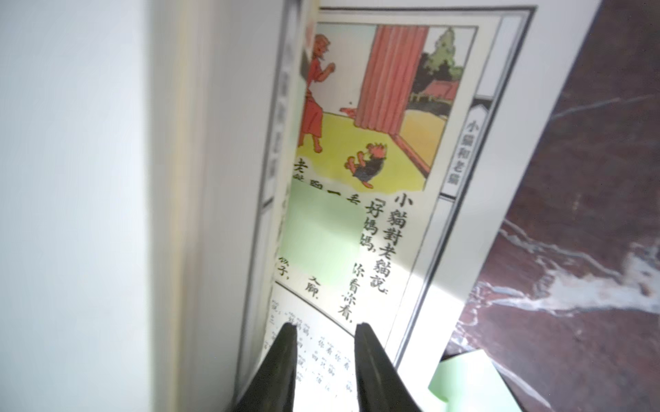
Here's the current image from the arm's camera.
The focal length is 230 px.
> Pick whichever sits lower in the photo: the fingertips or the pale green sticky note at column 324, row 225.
The fingertips.
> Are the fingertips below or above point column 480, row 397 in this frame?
Above.
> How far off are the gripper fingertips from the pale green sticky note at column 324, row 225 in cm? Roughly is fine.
6 cm.
